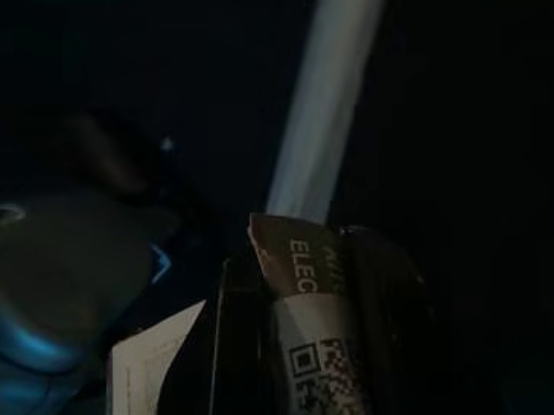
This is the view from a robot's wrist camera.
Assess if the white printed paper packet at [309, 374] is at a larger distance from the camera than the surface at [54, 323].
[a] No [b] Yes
a
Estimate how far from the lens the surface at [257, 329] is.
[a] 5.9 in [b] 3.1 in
b
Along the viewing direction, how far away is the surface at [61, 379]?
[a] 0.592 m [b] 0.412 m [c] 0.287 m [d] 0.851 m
c
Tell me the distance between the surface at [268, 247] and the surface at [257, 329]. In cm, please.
1.9 cm
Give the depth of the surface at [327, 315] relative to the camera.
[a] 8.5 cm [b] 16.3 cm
a
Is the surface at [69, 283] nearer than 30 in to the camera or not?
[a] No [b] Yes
b
